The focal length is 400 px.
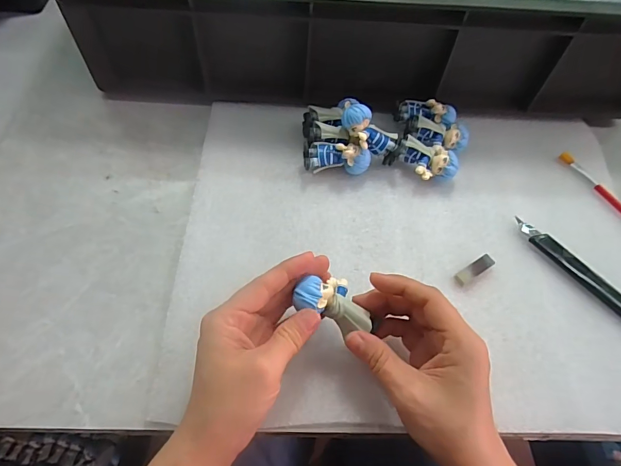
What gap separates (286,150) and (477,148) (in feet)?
0.652

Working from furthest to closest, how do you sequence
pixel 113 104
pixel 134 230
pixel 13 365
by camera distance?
pixel 113 104 > pixel 134 230 > pixel 13 365

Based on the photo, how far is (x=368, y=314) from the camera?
277 mm

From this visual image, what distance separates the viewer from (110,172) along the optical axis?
14.90 inches

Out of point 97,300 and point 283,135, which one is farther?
point 283,135

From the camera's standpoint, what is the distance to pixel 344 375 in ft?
0.948

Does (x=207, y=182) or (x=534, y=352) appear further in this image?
(x=207, y=182)

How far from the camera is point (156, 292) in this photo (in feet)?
1.047

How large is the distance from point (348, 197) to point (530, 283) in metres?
0.172

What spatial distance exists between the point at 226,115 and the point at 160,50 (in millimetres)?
85

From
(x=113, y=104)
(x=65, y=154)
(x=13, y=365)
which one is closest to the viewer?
(x=13, y=365)

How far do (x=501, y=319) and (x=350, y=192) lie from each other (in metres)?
0.168

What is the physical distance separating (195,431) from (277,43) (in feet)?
1.122

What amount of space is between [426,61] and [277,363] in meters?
0.322

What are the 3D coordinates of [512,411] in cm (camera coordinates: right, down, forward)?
(14.3, 12.7, 28.7)

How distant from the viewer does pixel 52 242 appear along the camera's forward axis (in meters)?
0.335

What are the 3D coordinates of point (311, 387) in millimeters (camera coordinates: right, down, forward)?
(0, 108, 280)

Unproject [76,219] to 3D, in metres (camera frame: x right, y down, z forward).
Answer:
(-0.207, -0.012, 0.350)

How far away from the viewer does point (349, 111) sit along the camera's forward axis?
362 mm

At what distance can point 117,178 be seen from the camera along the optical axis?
0.376m

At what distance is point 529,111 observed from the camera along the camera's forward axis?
1.436ft

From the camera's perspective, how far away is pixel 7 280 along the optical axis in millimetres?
316

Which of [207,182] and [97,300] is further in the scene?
[207,182]
